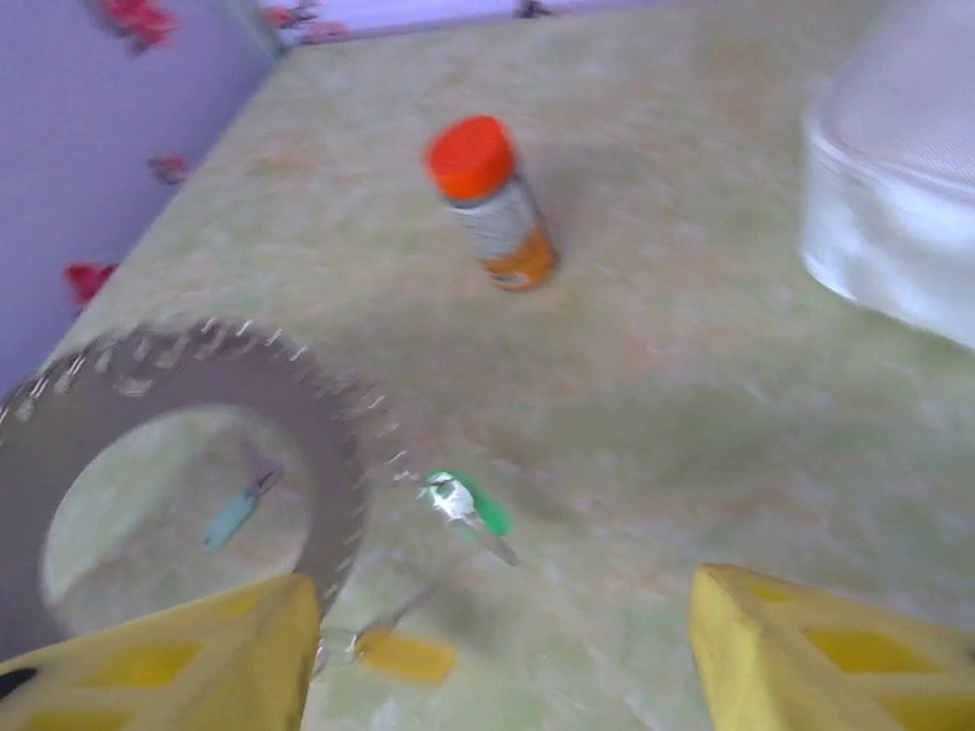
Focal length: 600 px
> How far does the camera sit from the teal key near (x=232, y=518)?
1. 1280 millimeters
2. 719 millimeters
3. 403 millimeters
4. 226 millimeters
3.
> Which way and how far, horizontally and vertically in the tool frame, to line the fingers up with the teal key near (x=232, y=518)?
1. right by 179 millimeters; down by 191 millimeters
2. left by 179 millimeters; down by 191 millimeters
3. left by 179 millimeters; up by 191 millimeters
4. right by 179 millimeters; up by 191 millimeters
2.
